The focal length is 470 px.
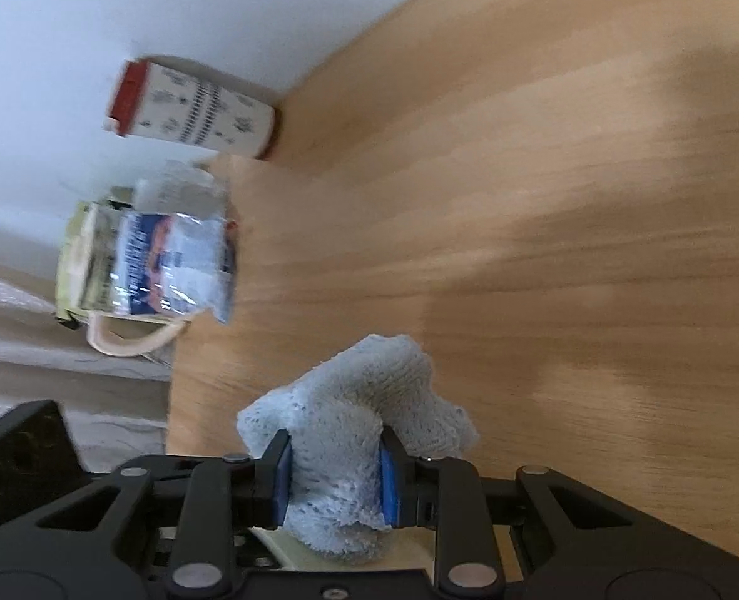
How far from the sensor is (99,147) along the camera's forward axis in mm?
554

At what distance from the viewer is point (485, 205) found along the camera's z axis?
0.245 meters

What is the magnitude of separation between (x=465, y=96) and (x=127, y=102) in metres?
0.310

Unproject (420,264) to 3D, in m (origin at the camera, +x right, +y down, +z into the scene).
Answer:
(0.030, -0.021, 0.279)

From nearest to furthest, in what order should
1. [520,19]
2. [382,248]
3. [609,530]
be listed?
[609,530] → [520,19] → [382,248]

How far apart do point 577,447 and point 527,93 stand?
184 millimetres

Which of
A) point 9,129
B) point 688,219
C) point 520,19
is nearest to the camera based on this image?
point 688,219

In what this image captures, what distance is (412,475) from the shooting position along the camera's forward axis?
95 millimetres

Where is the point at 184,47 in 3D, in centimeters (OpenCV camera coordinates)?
(-17.1, -24.3, 37.1)

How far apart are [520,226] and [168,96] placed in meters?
0.354

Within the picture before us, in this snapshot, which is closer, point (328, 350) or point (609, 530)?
point (609, 530)

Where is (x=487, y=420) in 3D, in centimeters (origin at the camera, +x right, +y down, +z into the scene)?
(5.8, 5.8, 21.8)

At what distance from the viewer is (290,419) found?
117mm

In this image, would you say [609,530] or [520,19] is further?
[520,19]

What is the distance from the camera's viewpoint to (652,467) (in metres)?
0.147

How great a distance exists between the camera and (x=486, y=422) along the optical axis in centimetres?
21.8

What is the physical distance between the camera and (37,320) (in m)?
0.934

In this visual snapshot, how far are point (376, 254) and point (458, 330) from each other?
0.095 m

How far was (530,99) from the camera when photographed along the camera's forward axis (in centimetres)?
22.9

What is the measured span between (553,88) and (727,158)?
0.105 metres

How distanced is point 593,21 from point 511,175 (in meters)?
0.103

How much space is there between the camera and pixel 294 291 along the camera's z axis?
400 millimetres

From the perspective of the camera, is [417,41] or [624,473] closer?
[624,473]
